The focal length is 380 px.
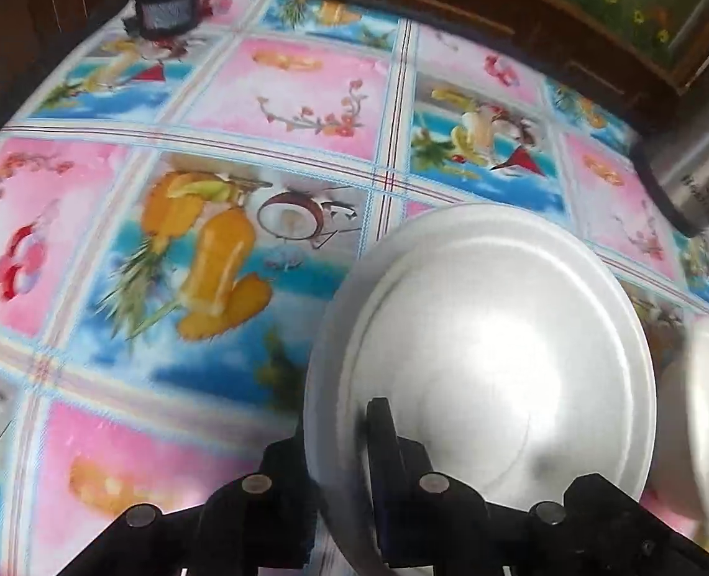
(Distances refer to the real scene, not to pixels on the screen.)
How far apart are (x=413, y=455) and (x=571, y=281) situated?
0.302 feet

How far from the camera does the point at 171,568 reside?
0.185 ft

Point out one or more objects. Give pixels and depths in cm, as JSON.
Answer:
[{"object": "white plate", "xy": [487, 376], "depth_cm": 14.2}, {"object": "floral tablecloth", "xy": [301, 90], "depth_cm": 24.2}]

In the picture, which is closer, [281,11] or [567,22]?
[281,11]

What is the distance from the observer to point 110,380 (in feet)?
0.458

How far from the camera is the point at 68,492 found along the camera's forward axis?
113 mm

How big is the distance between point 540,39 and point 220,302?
3.763 feet

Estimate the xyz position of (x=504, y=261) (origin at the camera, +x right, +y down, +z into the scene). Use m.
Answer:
(0.054, -0.010, 0.131)

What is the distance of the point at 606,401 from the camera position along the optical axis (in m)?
0.124

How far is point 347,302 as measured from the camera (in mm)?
103

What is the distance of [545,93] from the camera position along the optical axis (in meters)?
0.326

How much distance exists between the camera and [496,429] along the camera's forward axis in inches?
5.43

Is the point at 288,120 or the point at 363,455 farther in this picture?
the point at 288,120

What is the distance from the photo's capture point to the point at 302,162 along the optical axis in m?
0.211

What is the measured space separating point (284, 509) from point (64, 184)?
0.218 metres

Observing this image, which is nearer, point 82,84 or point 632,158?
point 82,84

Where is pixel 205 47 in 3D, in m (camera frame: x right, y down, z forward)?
(-0.118, -0.198, 0.251)

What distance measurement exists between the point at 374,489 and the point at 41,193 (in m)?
0.237
